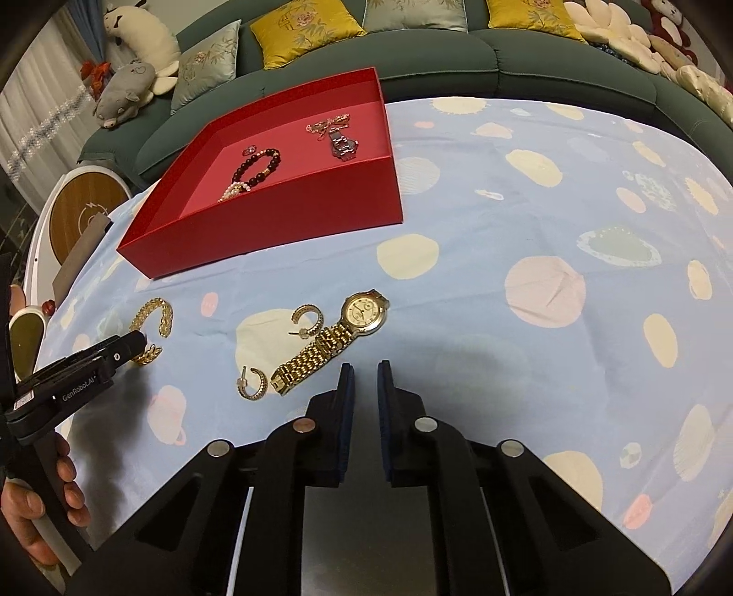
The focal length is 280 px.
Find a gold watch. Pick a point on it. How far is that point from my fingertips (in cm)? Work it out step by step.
Where the fingertips would meet: at (369, 375), depth ≈ 12.9 cm
Gold watch: at (365, 309), depth ≈ 14.3 cm
Forward = object depth − fingertip depth = 14.3 − 12.9 = 1.4 cm
Right of the fingertips ≈ -0.2 cm
Down from the fingertips ≈ -3.0 cm
Distance = √(forward² + right² + down²) = √(1.4² + (-0.2)² + (-3.0)²) = 3.3 cm
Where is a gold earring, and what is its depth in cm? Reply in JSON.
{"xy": [263, 379], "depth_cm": 13.7}
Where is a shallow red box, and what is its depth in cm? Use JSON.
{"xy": [314, 195], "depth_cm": 14.8}
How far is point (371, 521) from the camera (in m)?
0.091
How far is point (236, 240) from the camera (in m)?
0.176
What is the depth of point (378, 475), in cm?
10.1
